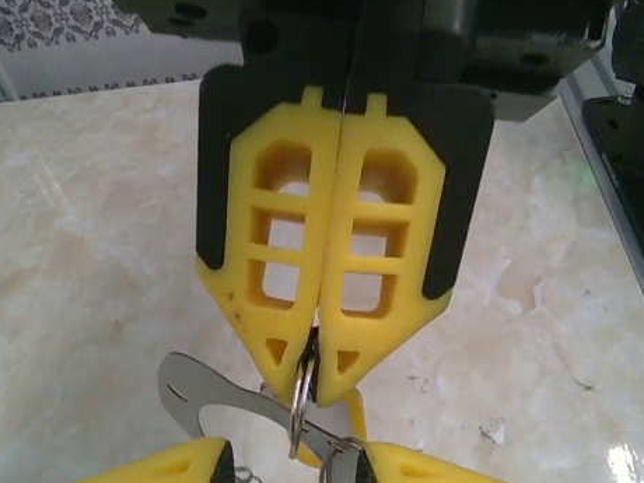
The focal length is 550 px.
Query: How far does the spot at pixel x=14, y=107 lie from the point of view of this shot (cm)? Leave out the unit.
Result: 70.7
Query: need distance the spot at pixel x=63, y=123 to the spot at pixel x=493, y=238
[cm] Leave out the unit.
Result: 51.5
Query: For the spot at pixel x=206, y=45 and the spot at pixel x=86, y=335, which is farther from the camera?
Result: spot at pixel x=206, y=45
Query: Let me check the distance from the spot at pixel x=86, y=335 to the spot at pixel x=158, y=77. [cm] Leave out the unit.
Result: 47.6
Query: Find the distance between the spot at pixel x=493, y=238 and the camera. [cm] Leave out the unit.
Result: 41.0
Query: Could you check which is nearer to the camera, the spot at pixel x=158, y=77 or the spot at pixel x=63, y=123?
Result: spot at pixel x=63, y=123
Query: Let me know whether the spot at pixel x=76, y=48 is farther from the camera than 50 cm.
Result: Yes.
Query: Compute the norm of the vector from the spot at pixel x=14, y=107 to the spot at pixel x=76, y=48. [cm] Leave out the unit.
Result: 11.7
